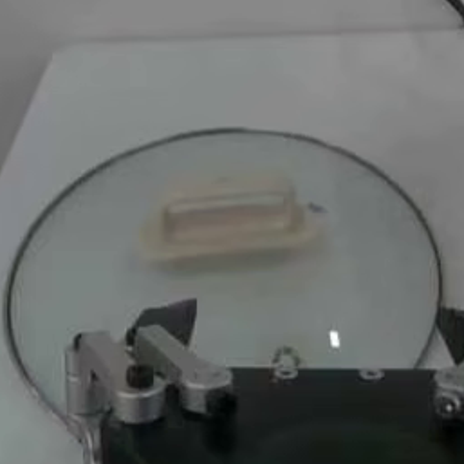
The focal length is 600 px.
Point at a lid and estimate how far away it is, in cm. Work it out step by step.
Location: (250, 221)
Edge pixels: (10, 285), (429, 234)
Apparent size = sqrt((429 - 10)^2 + (285 - 234)^2) = 422 px
True size ≈ 27.6 cm
Depth = focal length * true size / apparent size = 600 * 27.6 / 422 = 39.2 cm
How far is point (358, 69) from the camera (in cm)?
58.0
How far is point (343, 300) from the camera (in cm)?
36.2
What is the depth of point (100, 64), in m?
0.58
